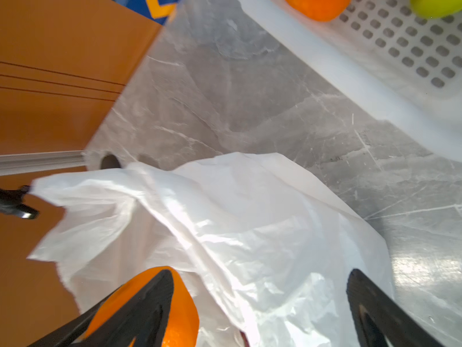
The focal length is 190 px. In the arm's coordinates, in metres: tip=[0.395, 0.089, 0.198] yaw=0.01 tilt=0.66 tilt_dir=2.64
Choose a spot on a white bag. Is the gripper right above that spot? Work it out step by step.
White bag: pixel (263, 241)
Spot straight below the gripper: (338, 190)
Gap right in the image ≈ -0.021 m
Gap up in the image ≈ -0.006 m
Image right, in the arm's axes = (cos(yaw), sin(yaw)) = (cos(0.01), sin(0.01)) = (1.000, 0.010)
Image up, in the arm's axes = (-sin(yaw), cos(yaw)) = (-0.010, 1.000)
Move = gap right · image right + gap up · image up = -0.021 · (1.000, 0.010) + (-0.006) · (-0.010, 1.000) = (-0.021, -0.006) m
Goal = tip + move = (0.395, 0.089) + (-0.021, -0.006) = (0.374, 0.083) m
Length of the move = √((-0.021)² + (-0.006)²) = 0.022 m
Lined up (within 0.02 m)? 0.022 ≥ 0.02, so no
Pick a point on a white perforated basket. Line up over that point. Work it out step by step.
White perforated basket: pixel (447, 76)
Spot straight below the gripper: (338, 190)
Gap right in the image ≈ 0.088 m
Gap up in the image ≈ 0.113 m
Image right, in the arm's axes = (cos(yaw), sin(yaw)) = (cos(0.01), sin(0.01)) = (1.000, 0.010)
Image up, in the arm's axes = (-sin(yaw), cos(yaw)) = (-0.010, 1.000)
Move = gap right · image right + gap up · image up = 0.088 · (1.000, 0.010) + 0.113 · (-0.010, 1.000) = (0.087, 0.114) m
Goal = tip + move = (0.395, 0.089) + (0.087, 0.114) = (0.482, 0.203) m
Length of the move = √(0.087² + 0.114²) = 0.143 m
Lined up already (within 0.02 m)? 0.143 ≥ 0.02, so no
